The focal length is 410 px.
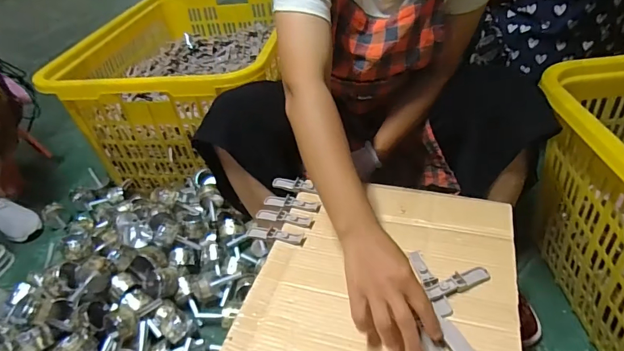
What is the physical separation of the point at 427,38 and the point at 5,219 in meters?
1.22

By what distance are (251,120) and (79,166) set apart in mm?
1029

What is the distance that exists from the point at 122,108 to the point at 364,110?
2.063ft

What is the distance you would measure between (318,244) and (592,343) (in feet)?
1.84

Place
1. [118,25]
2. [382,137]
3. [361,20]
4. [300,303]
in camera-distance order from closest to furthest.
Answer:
1. [300,303]
2. [361,20]
3. [382,137]
4. [118,25]

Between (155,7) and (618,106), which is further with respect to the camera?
(155,7)

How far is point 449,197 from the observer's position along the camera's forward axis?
2.221 feet

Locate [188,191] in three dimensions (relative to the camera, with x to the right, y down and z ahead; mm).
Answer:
(-342, 46, 1125)

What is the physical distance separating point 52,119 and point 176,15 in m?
0.60

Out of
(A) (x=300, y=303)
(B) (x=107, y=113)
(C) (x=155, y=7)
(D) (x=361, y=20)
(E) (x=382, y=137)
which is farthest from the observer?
(C) (x=155, y=7)

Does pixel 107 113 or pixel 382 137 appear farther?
pixel 107 113

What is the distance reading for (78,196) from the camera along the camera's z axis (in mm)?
1193

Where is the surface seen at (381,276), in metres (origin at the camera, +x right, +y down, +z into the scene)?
(0.076, 0.110, 0.443)

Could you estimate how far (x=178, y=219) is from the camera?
98.6cm

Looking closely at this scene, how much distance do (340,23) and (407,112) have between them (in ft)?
0.70

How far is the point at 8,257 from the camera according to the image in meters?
1.07

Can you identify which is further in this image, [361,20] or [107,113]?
[107,113]

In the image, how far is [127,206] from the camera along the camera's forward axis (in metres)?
1.09

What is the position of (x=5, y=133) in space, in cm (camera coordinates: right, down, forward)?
(-77.1, -10.6, 102.3)

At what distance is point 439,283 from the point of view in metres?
0.53

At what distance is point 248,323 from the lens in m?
0.53

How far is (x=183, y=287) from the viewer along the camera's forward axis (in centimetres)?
88.3

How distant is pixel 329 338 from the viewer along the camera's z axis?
0.51 m
